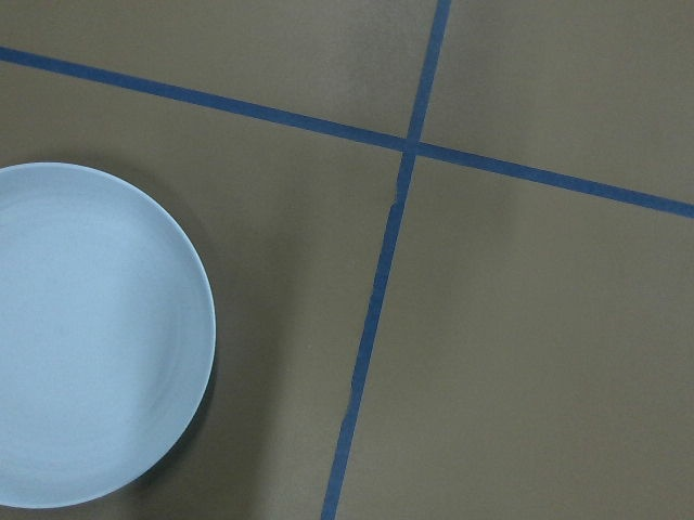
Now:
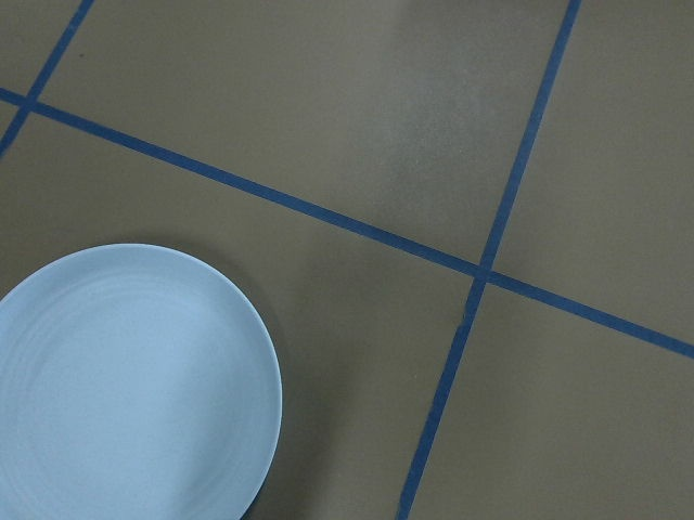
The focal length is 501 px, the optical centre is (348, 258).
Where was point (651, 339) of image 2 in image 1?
[591, 191]
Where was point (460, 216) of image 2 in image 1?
[381, 87]
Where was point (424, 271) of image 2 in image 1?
[349, 152]
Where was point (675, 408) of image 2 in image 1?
[618, 257]
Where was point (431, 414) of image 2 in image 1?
[372, 297]
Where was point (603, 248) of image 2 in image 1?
[536, 102]
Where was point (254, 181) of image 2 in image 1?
[152, 80]
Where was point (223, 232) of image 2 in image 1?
[129, 141]
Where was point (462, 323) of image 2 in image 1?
[395, 201]
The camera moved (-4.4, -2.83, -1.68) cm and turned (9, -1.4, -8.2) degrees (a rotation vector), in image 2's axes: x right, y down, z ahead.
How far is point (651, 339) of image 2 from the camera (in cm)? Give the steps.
Same point in image 1: (591, 191)
Lens distortion: small
Without the rotation = (591, 191) rotated by (-9, 1.4, 8.2) degrees = (607, 306)
Disparity in x = 607 − 651 = -44 px
Pixels from centre = 607 − 348 = 259 px
Depth = (focal length × move right − pixels from centre × move ahead) ÷ disparity = (501 × (-4.4) − 259 × (-1.68)) ÷ (-44) = (-2204.4 − (-435.12)) ÷ (-44) = -1769.28 ÷ (-44) = 40.2 cm
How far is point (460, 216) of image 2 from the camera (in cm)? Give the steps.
Same point in image 1: (381, 87)
Lens distortion: small
Without the rotation = (381, 87) rotated by (-9, 1.4, 8.2) degrees = (409, 177)
Disparity in x = 409 − 460 = -51 px
Pixels from centre = 409 − 348 = 61 px
Depth = (focal length × move right − pixels from centre × move ahead) ÷ disparity = (501 × (-4.4) − 61 × (-1.68)) ÷ (-51) = (-2204.4 − (-102.48)) ÷ (-51) = -2101.92 ÷ (-51) = 41.2 cm
